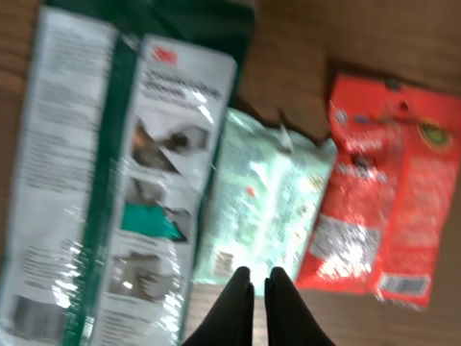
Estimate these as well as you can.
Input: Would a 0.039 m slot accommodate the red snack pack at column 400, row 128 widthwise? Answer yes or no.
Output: no
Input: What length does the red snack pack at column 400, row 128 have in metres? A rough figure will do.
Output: 0.15 m
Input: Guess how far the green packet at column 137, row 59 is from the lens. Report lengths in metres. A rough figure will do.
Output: 0.20 m
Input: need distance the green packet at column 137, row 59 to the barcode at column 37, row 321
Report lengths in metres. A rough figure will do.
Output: 0.20 m
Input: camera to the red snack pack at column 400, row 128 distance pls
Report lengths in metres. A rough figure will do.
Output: 0.21 m
